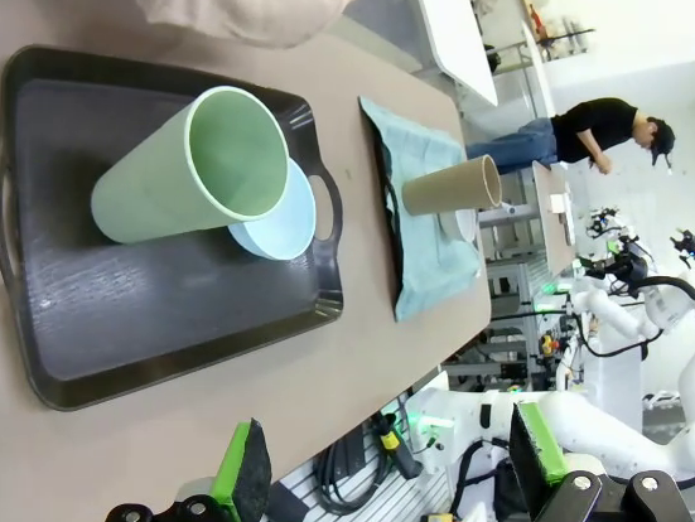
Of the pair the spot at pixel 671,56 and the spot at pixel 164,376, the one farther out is the spot at pixel 671,56.
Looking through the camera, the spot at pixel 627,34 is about 11 feet away.
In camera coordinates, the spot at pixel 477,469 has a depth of 7 feet.
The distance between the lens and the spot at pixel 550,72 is 13 feet.
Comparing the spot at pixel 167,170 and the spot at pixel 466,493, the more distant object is the spot at pixel 466,493.
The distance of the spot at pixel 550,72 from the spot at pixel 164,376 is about 15 feet.
